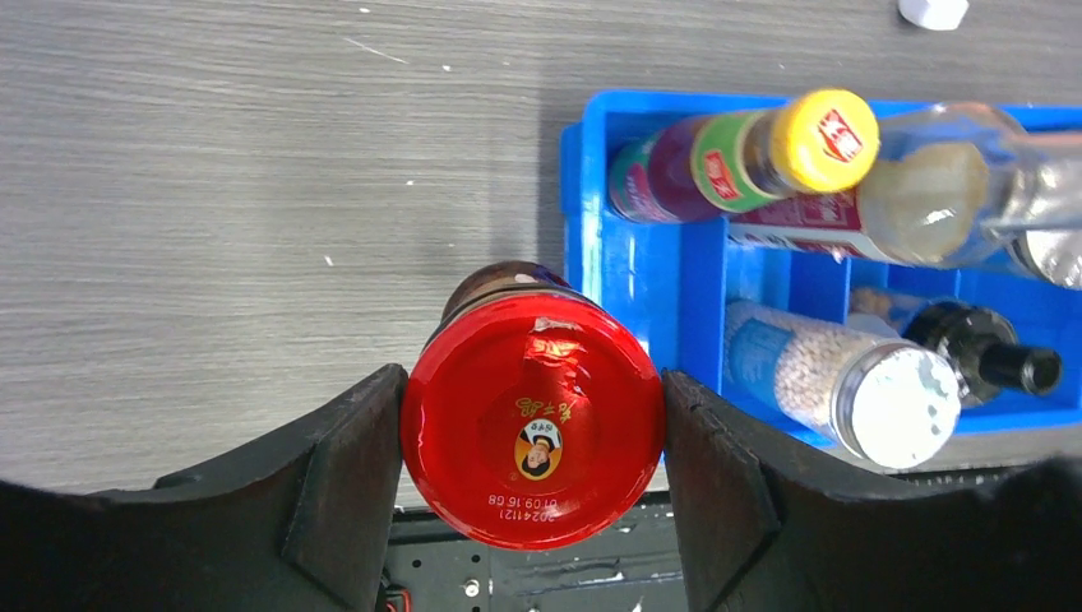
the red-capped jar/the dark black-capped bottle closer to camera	the red-capped jar
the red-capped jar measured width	0.06 metres
